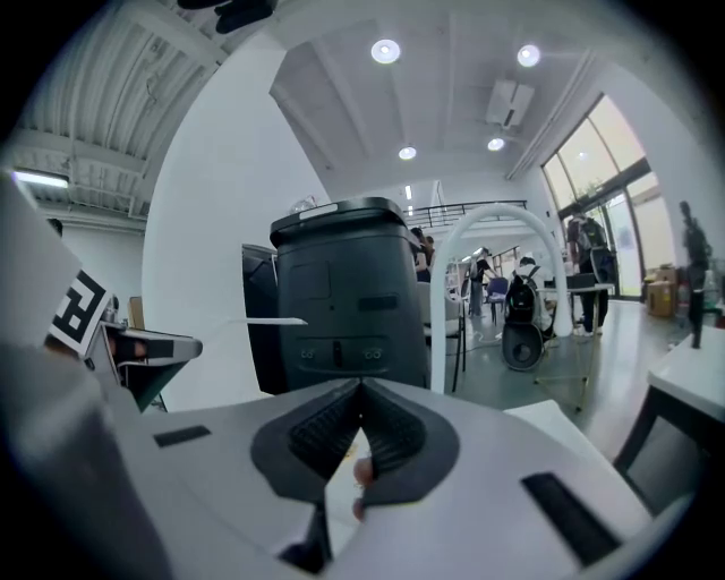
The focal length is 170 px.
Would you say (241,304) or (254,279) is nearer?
(241,304)

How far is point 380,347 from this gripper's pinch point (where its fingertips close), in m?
0.424

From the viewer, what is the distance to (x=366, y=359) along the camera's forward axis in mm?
515

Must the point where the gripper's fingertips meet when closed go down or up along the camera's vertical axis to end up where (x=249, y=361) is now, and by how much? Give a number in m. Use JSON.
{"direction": "down", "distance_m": 0.147}

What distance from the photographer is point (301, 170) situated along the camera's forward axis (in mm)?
2010

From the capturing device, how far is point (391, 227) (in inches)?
20.73

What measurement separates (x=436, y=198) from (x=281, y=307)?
5.935m

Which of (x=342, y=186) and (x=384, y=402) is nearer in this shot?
(x=384, y=402)

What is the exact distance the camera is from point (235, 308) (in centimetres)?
40.0

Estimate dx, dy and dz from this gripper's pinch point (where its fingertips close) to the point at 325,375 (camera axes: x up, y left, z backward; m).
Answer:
(-0.231, 0.122, -0.436)

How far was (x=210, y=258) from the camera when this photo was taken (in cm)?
33.6

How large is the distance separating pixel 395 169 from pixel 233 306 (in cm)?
582.3

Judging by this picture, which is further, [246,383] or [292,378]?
[292,378]

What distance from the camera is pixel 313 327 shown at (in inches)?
21.73

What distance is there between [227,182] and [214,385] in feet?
1.785

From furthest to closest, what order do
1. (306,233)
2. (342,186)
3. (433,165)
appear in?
(342,186)
(433,165)
(306,233)

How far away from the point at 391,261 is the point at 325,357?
378mm

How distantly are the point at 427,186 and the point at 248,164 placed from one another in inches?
225.52

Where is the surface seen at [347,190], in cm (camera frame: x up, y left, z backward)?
(337.8, 55.2, -521.1)

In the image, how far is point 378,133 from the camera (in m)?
3.644

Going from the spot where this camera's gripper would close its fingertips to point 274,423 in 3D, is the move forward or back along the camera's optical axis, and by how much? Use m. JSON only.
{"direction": "back", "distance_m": 0.054}

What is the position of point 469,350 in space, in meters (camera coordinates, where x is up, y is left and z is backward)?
(-0.668, -1.207, -1.722)

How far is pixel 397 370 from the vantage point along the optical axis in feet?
1.641

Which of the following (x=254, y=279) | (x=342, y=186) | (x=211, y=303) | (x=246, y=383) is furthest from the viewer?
(x=342, y=186)

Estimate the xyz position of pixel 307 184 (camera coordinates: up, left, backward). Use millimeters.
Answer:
(1544, 802, -2146)

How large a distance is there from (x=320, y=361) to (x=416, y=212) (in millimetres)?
5737

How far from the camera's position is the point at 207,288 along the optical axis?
330mm
